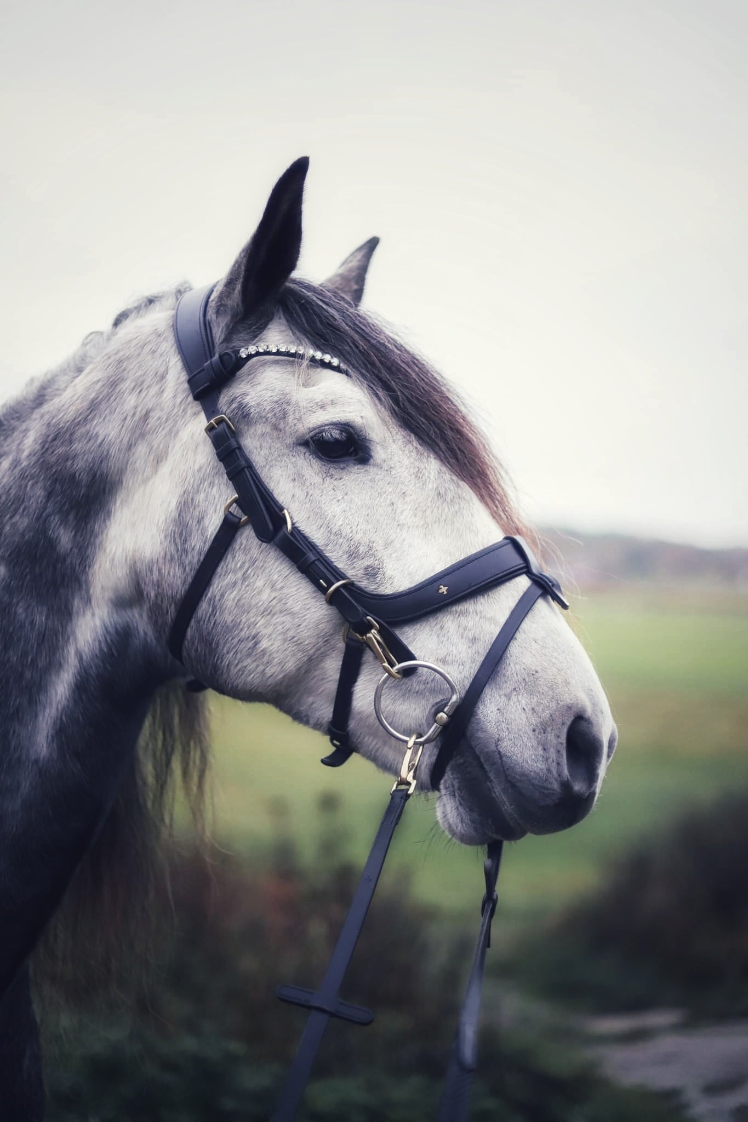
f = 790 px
1. The spot at pixel (149, 642) is how far from the camera?
80.4 cm
2. Camera distance of the silver ring @ (442, 713)?
68.6 cm
3. What's the distance from my viewpoint to the throatlatch strap @ (203, 580)?
74.5 cm
4. Give me the direct distance from the silver ring @ (442, 713) to the throatlatch strap @ (203, 580).
25.4 cm
5. Tell me the distance from the camera to the spot at pixel (499, 619).
69.9 cm
6. Taking depth into account, what's the distance between the spot at pixel (499, 619) and the spot at pixel (149, 642)?
35.6 cm
